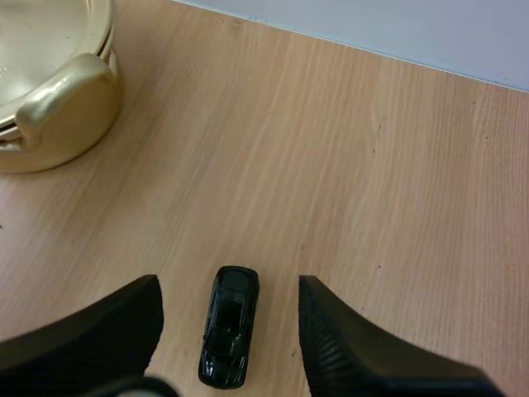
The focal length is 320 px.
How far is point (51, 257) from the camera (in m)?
0.209
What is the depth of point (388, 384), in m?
0.053
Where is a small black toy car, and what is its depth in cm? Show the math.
Position in the image: (229, 327)
Edge pixels: (206, 324), (252, 331)
Size in pixels = sqrt((252 - 206)**2 + (331 - 324)**2) = 47 px
Physical size ~ 2.7 cm
Depth = focal length * physical size / size in pixels = 320 * 2.7 / 47 = 18.4 cm
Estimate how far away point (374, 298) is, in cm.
20.7
